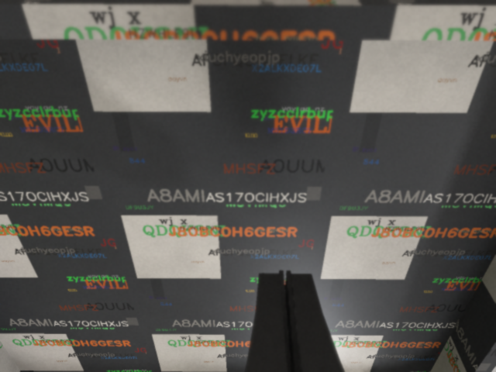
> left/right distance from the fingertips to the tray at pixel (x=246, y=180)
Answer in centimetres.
left by 1.1 centimetres
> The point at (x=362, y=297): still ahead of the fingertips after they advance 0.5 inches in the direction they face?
yes
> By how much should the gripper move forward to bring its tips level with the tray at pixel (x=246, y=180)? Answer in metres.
0.023 metres
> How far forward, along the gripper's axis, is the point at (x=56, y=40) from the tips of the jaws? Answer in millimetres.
23 millimetres
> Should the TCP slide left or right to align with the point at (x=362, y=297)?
right
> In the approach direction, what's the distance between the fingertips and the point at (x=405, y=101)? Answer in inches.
0.9 inches
